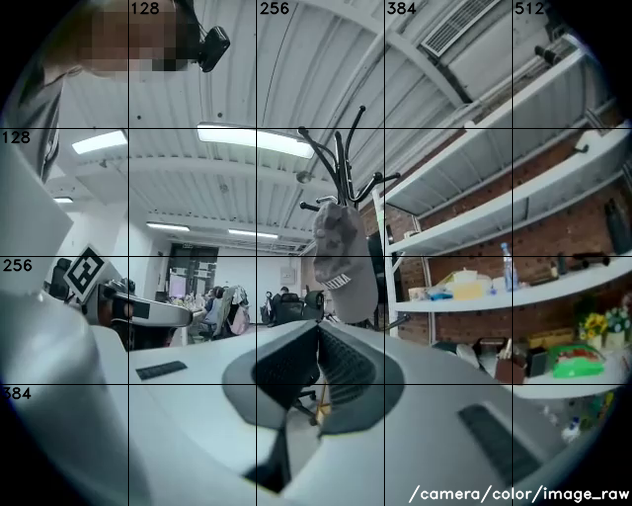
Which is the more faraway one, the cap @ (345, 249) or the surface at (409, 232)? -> surface at (409, 232)
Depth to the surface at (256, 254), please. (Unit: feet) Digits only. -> 15.2
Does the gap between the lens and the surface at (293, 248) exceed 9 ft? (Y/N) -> Y.
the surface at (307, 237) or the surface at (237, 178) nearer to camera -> surface at (237, 178)
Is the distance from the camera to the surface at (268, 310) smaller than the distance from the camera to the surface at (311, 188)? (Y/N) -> N.
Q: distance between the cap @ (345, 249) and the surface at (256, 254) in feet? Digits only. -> 15.7
